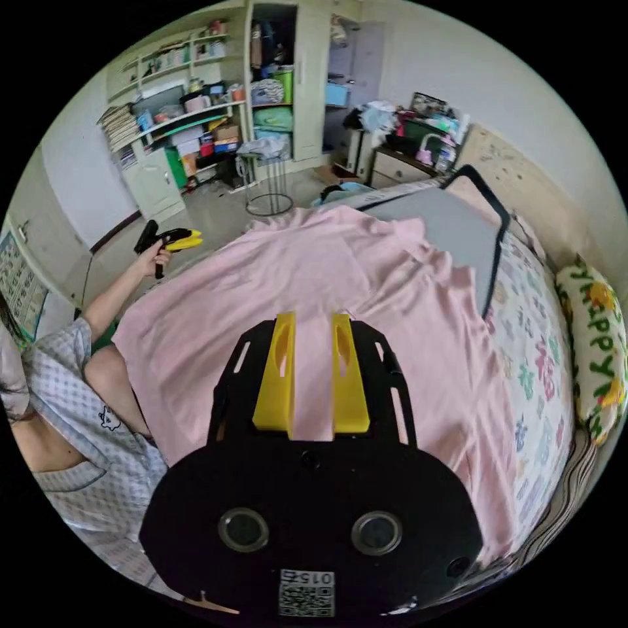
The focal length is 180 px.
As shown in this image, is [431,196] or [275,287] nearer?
[275,287]

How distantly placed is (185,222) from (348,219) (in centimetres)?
172.3

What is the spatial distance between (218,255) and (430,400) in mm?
522

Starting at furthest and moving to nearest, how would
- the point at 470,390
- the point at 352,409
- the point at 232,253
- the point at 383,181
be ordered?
the point at 383,181 > the point at 232,253 > the point at 470,390 > the point at 352,409

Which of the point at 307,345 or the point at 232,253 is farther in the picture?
the point at 232,253

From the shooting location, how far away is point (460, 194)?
0.83m

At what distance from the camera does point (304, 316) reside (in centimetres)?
32.7

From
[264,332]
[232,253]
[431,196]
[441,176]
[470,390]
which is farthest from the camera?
[441,176]

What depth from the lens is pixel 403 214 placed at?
58.9 centimetres

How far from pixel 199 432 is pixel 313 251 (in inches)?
16.86

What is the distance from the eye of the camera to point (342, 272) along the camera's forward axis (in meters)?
0.39

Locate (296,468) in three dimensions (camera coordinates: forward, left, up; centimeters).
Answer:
(4.2, 0.5, -4.3)

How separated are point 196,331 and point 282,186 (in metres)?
1.98

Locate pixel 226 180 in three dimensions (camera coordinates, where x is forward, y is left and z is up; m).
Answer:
(1.618, 1.028, 1.579)

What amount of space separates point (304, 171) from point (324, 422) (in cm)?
257.9

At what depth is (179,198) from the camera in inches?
53.04

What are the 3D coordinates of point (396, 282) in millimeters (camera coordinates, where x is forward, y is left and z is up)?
(382, -181, 79)

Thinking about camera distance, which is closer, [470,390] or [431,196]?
[470,390]

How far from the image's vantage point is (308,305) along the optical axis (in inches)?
13.46

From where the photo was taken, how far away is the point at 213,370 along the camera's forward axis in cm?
26.3

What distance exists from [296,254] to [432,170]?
5.251ft

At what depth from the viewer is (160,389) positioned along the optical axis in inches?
9.30

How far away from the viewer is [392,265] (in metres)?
0.41
